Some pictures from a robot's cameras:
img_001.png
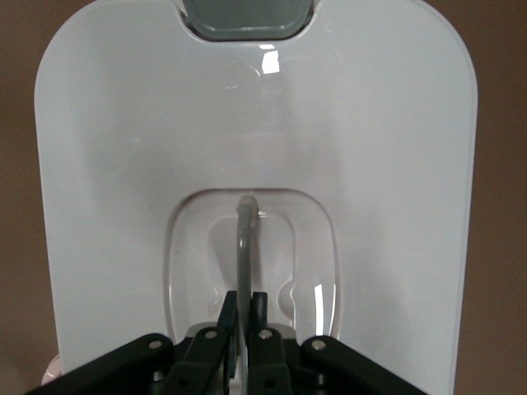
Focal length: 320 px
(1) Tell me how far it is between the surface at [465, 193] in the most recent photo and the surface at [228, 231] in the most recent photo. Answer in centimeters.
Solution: 11.9
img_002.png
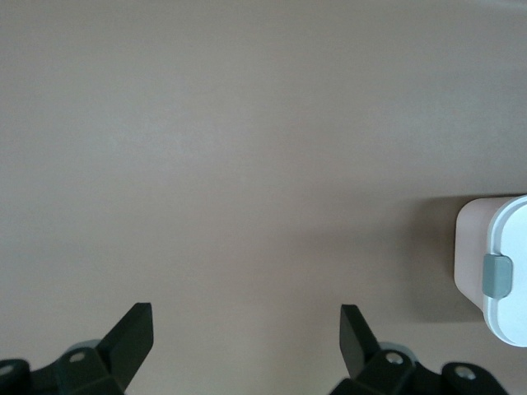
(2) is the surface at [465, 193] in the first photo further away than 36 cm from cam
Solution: no
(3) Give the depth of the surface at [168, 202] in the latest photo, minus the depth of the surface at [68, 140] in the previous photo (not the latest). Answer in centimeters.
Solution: 45.7
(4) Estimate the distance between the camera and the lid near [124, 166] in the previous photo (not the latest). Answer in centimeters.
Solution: 16.5
